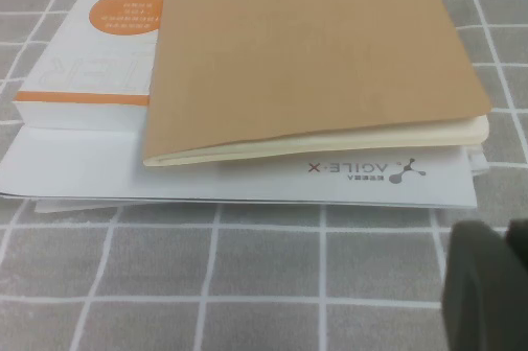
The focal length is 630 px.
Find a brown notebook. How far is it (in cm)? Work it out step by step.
Position in the image: (305, 20)
Endpoints: (158, 36), (448, 18)
Size in pixels = sqrt((448 - 158)^2 + (36 - 18)^2) = 291 px
True size ≈ 14.0 cm
Depth = focal length * true size / size in pixels = 630 * 14.0 / 291 = 30.3 cm
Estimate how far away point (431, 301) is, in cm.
24.3
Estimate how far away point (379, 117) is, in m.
0.25
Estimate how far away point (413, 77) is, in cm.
26.4
